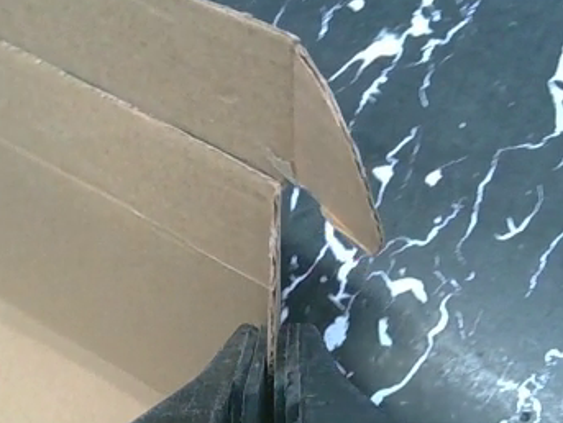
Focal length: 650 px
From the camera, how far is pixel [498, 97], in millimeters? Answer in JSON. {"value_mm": 274}
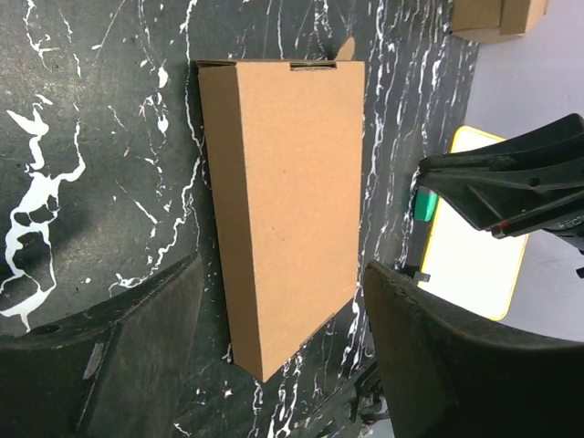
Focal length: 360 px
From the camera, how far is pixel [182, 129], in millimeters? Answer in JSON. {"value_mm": 186}
